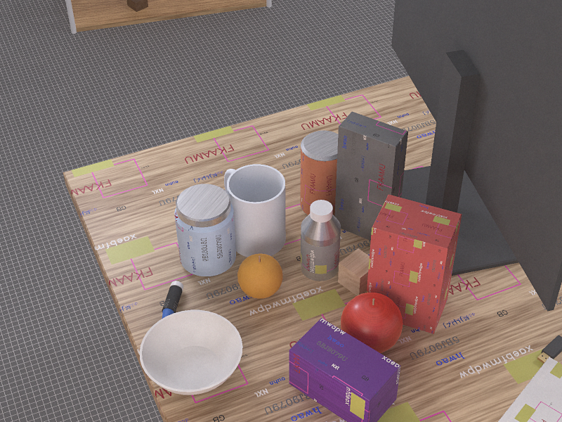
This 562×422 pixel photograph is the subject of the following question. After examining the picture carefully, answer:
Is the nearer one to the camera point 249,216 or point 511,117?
point 511,117

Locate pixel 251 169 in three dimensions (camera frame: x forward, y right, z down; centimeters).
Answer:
(133.9, -4.1, -5.8)

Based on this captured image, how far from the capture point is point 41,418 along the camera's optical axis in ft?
6.198

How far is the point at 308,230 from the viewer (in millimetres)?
1268

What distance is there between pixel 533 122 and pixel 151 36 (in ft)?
6.429

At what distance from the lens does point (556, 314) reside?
1.274m

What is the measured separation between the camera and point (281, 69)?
107.67 inches

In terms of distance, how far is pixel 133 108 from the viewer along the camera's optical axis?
102.76 inches

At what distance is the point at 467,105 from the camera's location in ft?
4.021

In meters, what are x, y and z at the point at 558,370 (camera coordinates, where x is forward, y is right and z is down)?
(1.119, 0.326, 0.187)

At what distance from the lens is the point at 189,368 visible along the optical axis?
1.209m

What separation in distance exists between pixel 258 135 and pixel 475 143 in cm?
42.1

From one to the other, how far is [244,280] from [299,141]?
1.152 ft

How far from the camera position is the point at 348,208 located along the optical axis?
53.46 inches

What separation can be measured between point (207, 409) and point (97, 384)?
836mm

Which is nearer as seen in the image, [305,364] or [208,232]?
[305,364]

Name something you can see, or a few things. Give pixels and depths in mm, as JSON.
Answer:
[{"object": "box", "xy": [367, 171], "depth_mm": 1291}, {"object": "plug", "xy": [551, 349], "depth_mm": 1218}]

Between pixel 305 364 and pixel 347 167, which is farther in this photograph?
pixel 347 167
